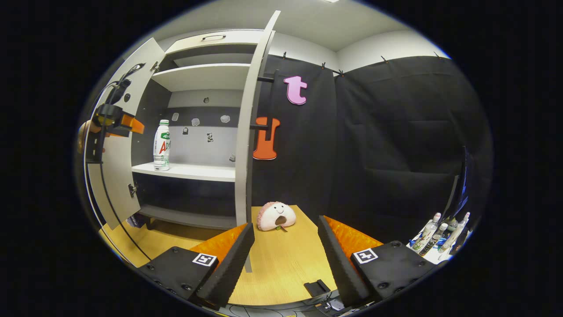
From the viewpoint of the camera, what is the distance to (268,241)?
1.838 feet

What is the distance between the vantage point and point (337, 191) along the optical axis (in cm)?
109.2

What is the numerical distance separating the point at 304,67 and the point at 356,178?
1160 millimetres

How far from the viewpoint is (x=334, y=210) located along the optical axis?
1091 millimetres

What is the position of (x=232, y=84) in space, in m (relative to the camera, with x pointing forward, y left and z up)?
(0.601, 0.258, 0.457)

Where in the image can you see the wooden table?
[281,269]

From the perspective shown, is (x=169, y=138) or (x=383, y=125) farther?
(x=383, y=125)

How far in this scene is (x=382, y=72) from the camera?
2.223ft

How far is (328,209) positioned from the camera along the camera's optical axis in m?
1.146

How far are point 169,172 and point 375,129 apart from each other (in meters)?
1.195

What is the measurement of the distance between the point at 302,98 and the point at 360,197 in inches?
38.07

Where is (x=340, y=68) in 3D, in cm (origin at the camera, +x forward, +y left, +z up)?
(111.2, -62.9, 114.9)

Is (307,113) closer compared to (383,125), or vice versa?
(383,125)

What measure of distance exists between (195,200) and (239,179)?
63.1 centimetres

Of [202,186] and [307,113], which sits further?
[307,113]

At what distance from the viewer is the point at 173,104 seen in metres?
0.556

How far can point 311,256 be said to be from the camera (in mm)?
465

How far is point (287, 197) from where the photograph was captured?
1.016 metres
